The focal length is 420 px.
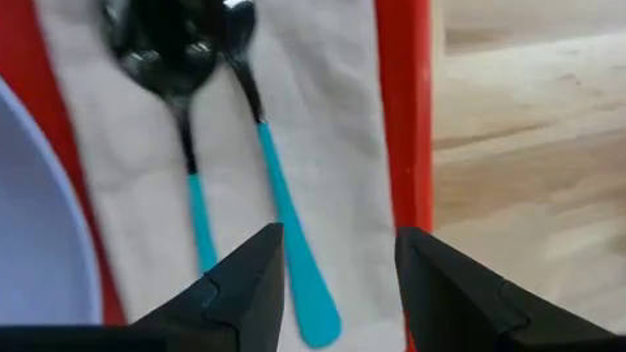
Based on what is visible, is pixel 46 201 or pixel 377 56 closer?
pixel 46 201

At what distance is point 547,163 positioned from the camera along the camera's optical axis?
0.256m

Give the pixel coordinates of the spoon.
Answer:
(181, 117)

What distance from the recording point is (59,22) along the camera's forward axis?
0.139m

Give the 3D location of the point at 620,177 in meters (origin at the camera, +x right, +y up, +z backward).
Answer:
(0.208, -0.001, -0.285)

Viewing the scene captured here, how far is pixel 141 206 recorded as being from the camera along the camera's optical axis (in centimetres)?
15.9

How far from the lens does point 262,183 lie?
0.181 metres

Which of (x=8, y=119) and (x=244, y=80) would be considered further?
(x=244, y=80)

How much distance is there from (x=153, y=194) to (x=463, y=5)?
16.8 cm

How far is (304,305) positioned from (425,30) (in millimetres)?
136

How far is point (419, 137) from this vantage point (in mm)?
195

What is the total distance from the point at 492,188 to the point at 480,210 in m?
0.014

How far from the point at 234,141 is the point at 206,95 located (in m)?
0.021

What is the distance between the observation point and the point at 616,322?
0.329 metres

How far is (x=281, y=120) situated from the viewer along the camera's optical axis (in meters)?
0.178

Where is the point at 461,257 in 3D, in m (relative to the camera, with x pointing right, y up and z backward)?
(0.030, -0.016, -0.085)

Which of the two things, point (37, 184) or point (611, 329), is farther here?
point (611, 329)

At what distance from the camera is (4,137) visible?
0.435 feet
